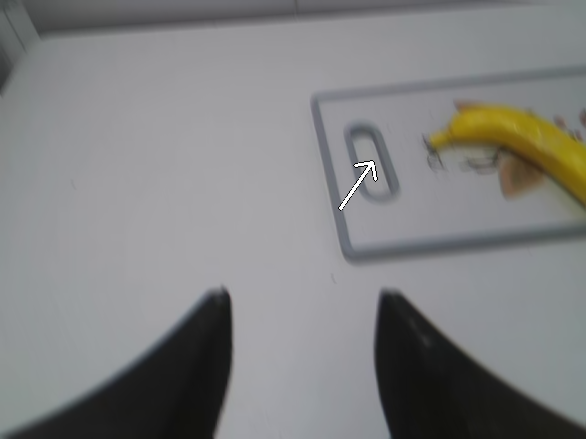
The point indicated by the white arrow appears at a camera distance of 0.459 m.
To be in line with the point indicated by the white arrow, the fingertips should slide 0.074 m right.
